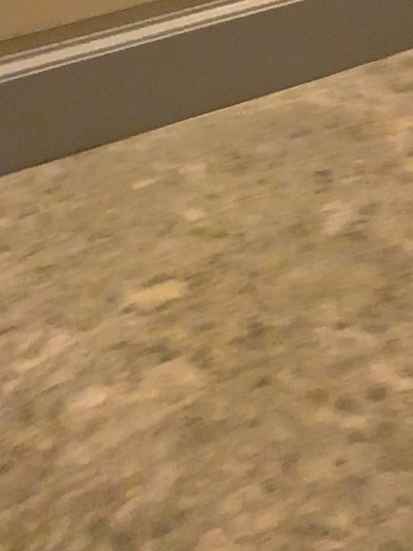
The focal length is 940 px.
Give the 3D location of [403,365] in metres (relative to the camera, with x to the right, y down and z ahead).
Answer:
(0.34, 0.15, 1.65)

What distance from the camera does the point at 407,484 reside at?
1.41 meters

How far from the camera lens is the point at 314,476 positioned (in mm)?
1455

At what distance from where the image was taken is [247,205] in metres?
2.22

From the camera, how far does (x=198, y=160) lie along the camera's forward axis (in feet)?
8.14

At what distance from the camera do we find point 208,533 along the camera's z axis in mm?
1391

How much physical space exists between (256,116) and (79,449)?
54.2 inches

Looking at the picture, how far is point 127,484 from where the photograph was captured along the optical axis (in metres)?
1.50

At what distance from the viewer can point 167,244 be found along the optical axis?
2.12m

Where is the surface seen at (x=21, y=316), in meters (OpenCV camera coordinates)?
(-0.38, 0.08, 1.96)

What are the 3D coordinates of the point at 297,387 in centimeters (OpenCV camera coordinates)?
(16, 19, 164)

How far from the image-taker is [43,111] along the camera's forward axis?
2.60m

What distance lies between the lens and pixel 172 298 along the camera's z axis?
6.34 ft
